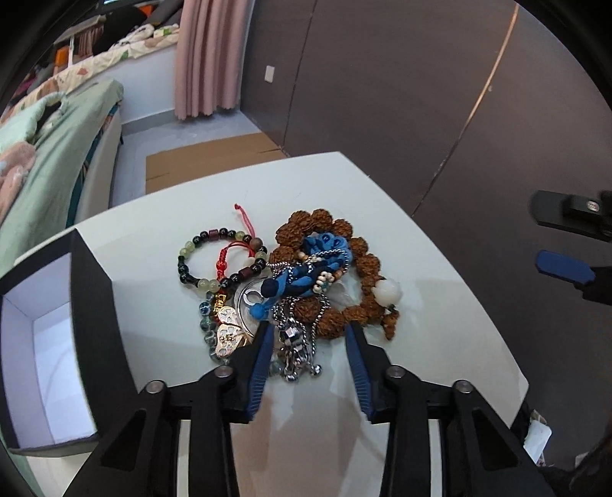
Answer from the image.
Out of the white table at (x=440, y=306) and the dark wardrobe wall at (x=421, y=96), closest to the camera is the white table.
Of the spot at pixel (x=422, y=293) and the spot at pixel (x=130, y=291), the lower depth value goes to the spot at pixel (x=130, y=291).
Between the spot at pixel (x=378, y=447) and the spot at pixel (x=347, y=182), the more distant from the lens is the spot at pixel (x=347, y=182).
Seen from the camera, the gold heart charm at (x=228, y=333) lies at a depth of 12.4 centimeters.
